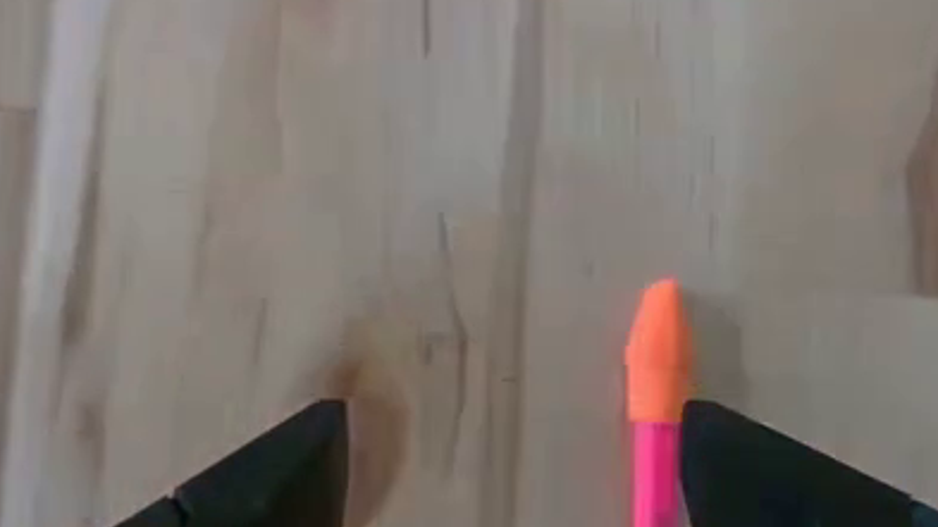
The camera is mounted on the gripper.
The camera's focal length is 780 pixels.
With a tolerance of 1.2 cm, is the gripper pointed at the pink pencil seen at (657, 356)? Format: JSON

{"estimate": false}

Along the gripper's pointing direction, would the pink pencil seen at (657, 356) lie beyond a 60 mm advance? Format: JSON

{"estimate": false}

